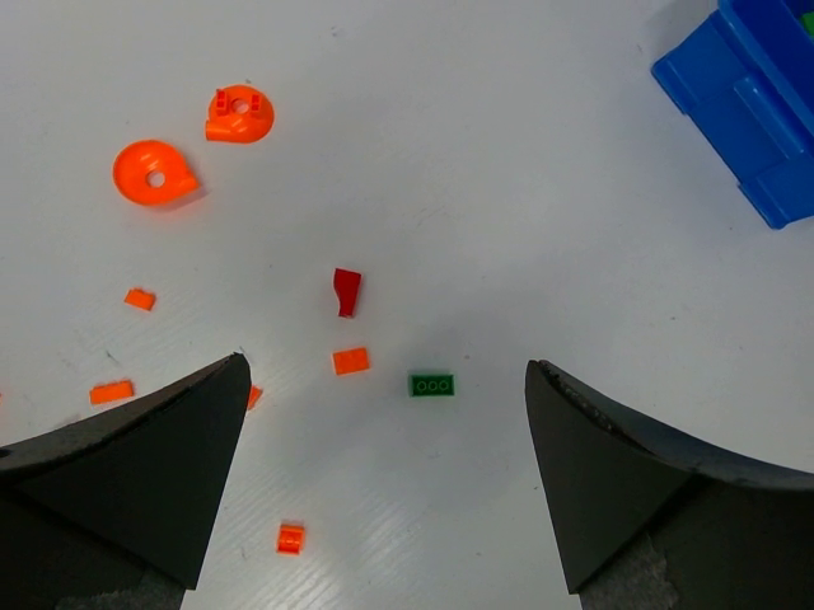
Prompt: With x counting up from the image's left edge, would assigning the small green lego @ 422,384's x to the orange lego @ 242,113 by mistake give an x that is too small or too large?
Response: too large

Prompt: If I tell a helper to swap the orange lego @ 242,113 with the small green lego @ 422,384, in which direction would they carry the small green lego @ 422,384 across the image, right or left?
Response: left

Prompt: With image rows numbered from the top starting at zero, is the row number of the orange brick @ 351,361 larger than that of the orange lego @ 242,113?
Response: yes

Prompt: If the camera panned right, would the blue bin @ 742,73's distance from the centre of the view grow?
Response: no

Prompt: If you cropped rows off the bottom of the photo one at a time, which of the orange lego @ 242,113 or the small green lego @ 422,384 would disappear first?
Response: the small green lego

